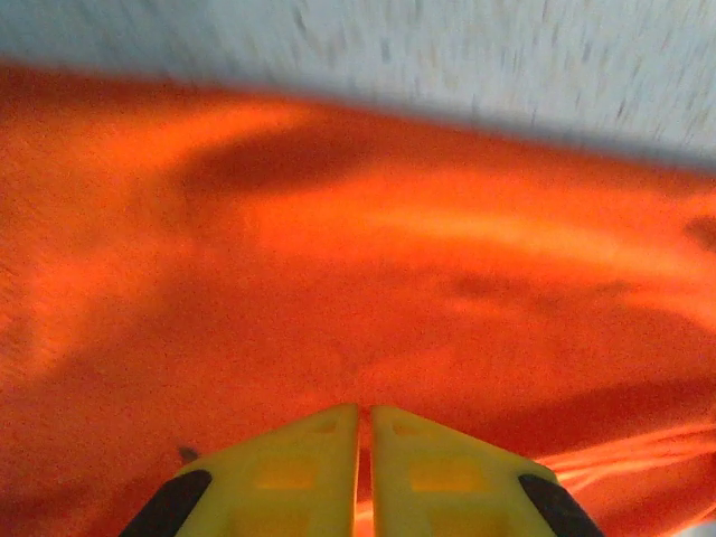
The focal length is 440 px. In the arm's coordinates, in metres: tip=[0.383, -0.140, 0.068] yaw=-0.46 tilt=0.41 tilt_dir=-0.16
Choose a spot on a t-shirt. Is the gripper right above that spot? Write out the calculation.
T-shirt: at (368, 257)
Going straight down, the gripper lands at: (300, 319)
Offset right in the image ≈ 0.023 m
Offset up in the image ≈ 0.018 m
Image right, in the arm's axes = (cos(yaw), sin(yaw)) = (cos(-0.46), sin(-0.46)) = (0.896, -0.444)
Image up, in the arm's axes = (-sin(yaw), cos(yaw)) = (0.444, 0.896)
Move = offset right × image right + offset up × image up = 0.023 × (0.896, -0.444) + 0.018 × (0.444, 0.896) = (0.029, 0.006) m
Goal = tip + move = (0.383, -0.140) + (0.029, 0.006) = (0.412, -0.134) m
Length of the move = √(0.029² + 0.006²) = 0.030 m
Lined up (within 0.02 m)? 0.030 ≥ 0.02, so no
